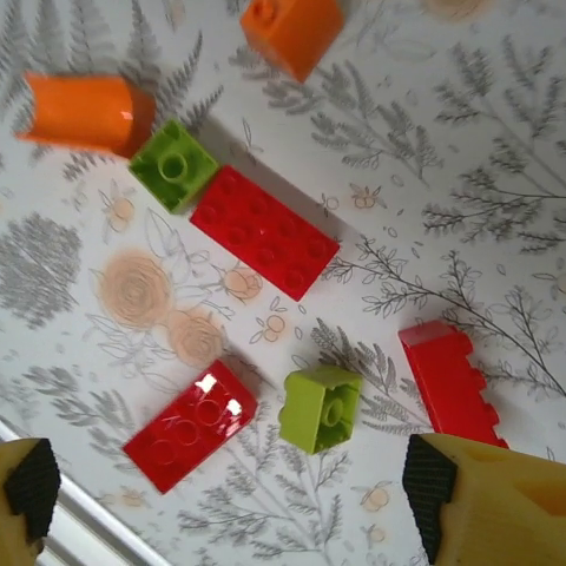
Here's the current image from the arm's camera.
[request] From the viewpoint of someone looking out from the camera, is the ridged red brick at [453, 383] on their right or left?
(A) left
(B) right
[reply] B
[request] Splitting the photo down the middle, which half would be wrong to throw away if the small green brick at [172, 165] is needed, left or right?
(A) right
(B) left
[reply] B
[request] Would 'it's to the right of the ridged red brick at [453, 383]' be a correct hint for locating the long red brick at [264, 230] in this photo?
(A) no
(B) yes
[reply] A
[request] A scan reads the image's pixels row by row starting from the bottom. Which does it reach first, the ridged red brick at [453, 383] or the long red brick at [264, 230]?
(A) the ridged red brick
(B) the long red brick
[reply] A
[request] Sweeping upward from the bottom border of the picture, would the ridged red brick at [453, 383] be reached before the long red brick at [264, 230]?
(A) yes
(B) no
[reply] A
[request] For a viewer looking at a mirror reflection of this photo, which item sits on the right-hand side, the small green brick at [172, 165] or the long red brick at [264, 230]?
(A) the long red brick
(B) the small green brick
[reply] B
